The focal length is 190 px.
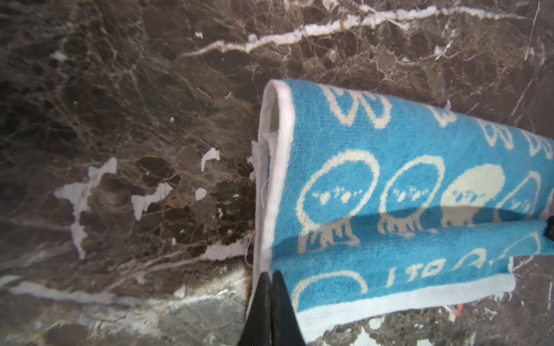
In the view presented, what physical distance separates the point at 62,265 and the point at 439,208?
0.728 feet

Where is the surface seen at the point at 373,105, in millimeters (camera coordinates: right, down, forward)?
(49, -30, 91)

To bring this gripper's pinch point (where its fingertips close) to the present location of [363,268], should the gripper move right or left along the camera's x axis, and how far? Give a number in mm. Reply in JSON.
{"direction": "right", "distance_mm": 57}

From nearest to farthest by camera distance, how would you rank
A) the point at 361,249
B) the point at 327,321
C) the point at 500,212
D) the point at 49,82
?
1. the point at 49,82
2. the point at 361,249
3. the point at 327,321
4. the point at 500,212

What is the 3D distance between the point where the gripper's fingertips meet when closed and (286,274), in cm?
1.1

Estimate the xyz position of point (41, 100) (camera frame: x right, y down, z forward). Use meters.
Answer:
(-0.095, -0.028, 0.080)

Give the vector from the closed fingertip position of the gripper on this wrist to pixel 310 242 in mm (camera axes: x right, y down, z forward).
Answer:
(24, -15, 14)

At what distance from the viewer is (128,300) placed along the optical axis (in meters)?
0.099

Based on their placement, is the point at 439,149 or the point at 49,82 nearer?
the point at 49,82

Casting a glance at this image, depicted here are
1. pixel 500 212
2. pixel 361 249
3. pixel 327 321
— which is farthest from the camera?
pixel 500 212

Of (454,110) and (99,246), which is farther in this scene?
(454,110)

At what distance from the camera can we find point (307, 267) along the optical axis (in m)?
0.104

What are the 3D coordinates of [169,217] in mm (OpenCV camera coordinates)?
(-51, 22, 100)

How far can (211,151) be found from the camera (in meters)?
0.102

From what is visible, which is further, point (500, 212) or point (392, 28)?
point (500, 212)

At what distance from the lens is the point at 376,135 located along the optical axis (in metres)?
0.092

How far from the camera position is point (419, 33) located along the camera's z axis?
13.4cm

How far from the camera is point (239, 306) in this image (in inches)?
4.60

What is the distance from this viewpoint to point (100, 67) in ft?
0.279

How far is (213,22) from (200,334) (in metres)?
0.158

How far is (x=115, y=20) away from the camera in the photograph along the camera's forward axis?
8.5 cm

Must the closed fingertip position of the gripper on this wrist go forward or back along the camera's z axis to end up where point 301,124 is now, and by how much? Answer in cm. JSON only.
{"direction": "back", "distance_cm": 1.8}

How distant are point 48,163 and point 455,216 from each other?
243mm

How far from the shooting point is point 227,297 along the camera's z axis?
0.114 metres

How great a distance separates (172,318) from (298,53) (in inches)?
6.08

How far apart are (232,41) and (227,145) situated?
0.050 meters

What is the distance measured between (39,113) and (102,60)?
0.108 ft
